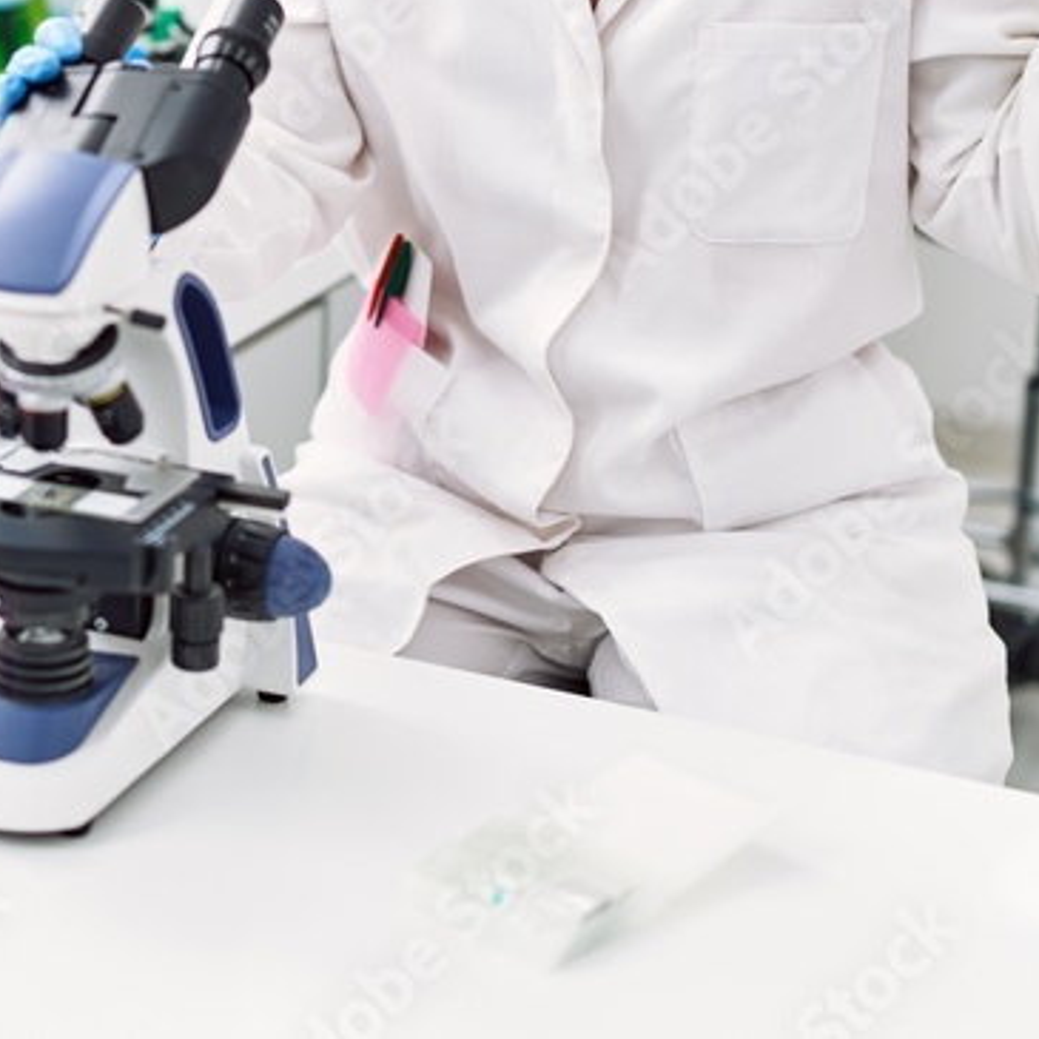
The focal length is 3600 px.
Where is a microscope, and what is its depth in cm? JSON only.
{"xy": [109, 442], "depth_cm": 157.9}
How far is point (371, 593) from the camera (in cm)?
193.7
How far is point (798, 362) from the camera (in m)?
1.969
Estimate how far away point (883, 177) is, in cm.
199.2
